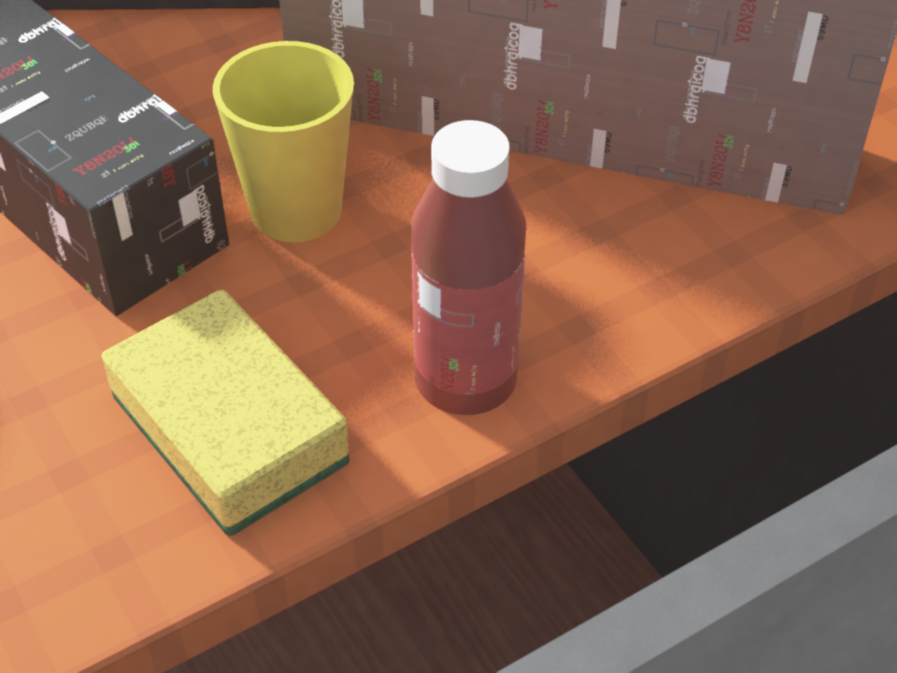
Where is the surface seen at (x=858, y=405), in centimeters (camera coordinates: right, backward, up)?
(28.8, -103.4, -4.8)

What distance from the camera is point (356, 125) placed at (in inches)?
31.08

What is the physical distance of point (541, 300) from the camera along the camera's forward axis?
0.707 m

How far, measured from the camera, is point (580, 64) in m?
0.721

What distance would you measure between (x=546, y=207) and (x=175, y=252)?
18.8 centimetres

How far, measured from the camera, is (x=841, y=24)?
663 millimetres

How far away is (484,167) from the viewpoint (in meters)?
0.563

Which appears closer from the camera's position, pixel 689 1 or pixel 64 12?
pixel 689 1

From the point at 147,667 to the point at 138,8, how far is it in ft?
1.371

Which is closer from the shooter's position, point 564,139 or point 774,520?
point 774,520

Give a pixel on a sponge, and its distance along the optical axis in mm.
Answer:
(227, 410), 622 mm

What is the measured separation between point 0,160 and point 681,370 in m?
0.336

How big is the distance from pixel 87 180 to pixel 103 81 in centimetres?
6.9

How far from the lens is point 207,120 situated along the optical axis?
0.792m

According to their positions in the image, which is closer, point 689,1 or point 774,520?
point 774,520

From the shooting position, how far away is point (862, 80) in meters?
0.682

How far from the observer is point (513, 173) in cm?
76.5

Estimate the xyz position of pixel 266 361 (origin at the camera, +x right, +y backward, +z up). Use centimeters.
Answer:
(-7.9, -64.0, -1.1)
